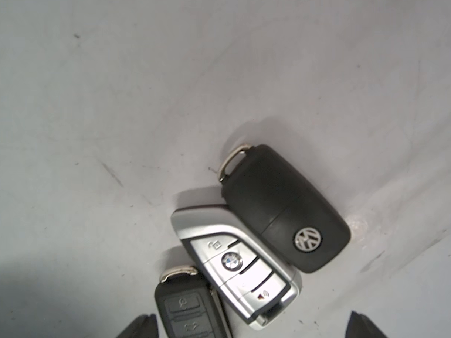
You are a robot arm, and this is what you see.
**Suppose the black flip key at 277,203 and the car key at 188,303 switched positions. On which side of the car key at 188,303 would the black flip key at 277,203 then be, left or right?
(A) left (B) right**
A

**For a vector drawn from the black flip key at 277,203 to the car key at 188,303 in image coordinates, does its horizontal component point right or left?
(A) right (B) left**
B

